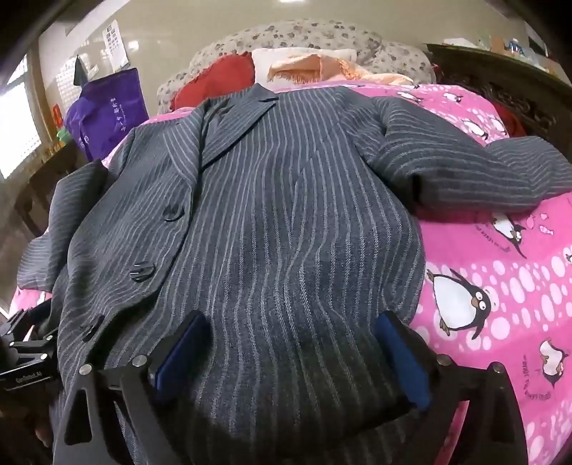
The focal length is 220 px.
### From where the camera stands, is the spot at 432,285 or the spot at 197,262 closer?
the spot at 432,285

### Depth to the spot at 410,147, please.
about 125 millimetres

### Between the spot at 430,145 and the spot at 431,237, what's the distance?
about 70 millimetres

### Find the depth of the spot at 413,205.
about 152 millimetres

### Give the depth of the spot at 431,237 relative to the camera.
about 144 millimetres

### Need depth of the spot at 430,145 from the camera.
about 122 millimetres

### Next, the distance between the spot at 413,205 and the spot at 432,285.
about 66 millimetres

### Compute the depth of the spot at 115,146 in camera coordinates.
about 506 millimetres

